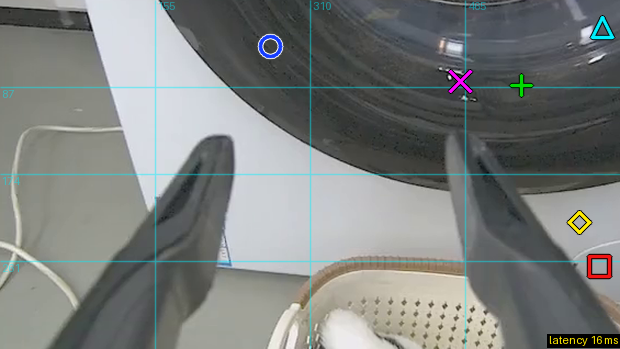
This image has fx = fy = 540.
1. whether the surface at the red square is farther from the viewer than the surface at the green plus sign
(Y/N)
Y
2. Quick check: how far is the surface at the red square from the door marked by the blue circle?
15.8 inches
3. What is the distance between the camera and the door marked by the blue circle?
15.0 inches
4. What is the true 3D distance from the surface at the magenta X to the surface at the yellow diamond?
8.3 inches
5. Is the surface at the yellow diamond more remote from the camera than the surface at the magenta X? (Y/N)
Y
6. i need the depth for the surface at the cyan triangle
14.4 inches
